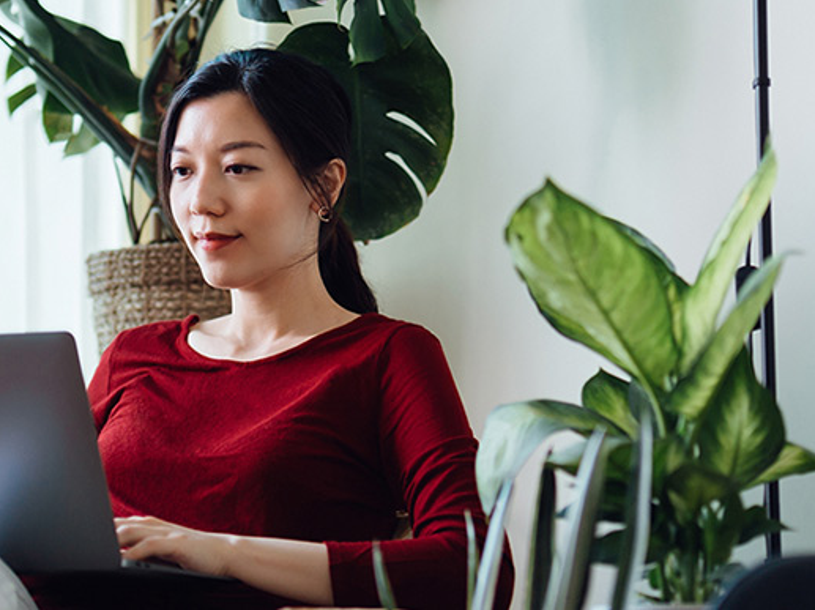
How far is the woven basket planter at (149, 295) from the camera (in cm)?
204.9
